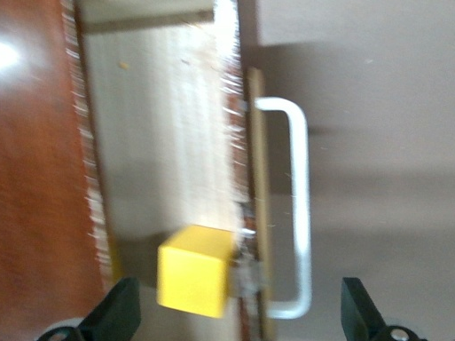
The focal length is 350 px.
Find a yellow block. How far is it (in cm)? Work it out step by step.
Location: (196, 269)
Endpoints: (187, 312), (200, 226)
Apparent span = √((200 − 187)² + (312 − 226)²) = 87 px
Physical span ≈ 6.4 cm
Distance from the camera = focal length × physical span / apparent span = 350 × 6.4 / 87 = 25.7 cm
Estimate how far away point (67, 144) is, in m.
0.209
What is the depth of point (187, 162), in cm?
27.2
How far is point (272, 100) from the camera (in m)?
0.233
